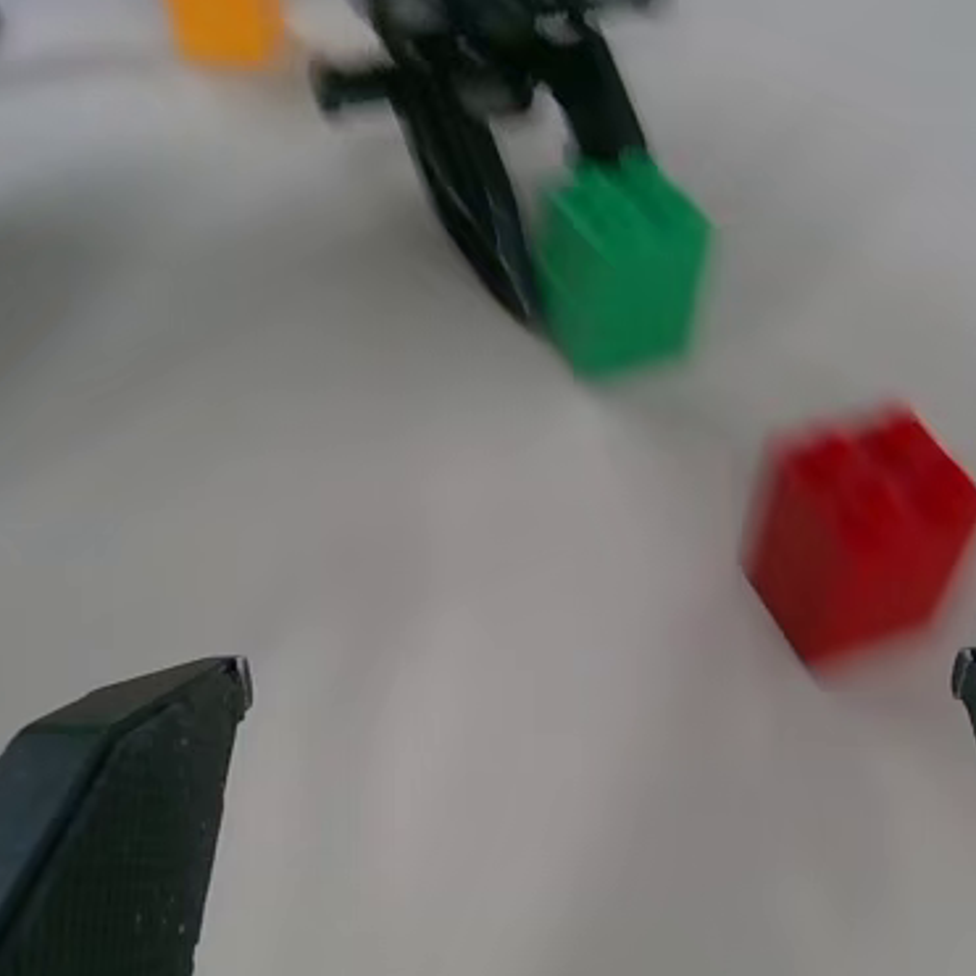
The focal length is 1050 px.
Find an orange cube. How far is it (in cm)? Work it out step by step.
Position in the image: (219, 17)
Edges: (169, 23), (282, 23)
Apparent span = 282 − 169 = 113 px
Physical span ≈ 3.6 cm
Distance from the camera = focal length × physical span / apparent span = 1050 × 3.6 / 113 = 33.5 cm
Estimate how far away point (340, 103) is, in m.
0.27
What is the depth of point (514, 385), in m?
0.27
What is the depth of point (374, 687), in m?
0.21
